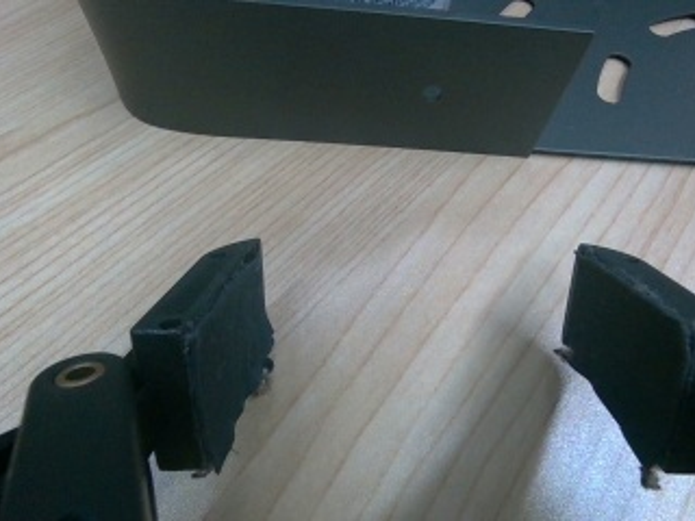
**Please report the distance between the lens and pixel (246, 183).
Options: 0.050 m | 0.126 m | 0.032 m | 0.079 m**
0.126 m

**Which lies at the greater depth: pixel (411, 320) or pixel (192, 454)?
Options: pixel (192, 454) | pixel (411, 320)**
pixel (411, 320)

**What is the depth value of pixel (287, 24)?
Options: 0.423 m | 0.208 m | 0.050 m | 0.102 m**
0.102 m

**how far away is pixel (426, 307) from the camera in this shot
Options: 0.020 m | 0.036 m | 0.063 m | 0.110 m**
0.110 m

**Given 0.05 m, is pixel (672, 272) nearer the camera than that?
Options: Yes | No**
No

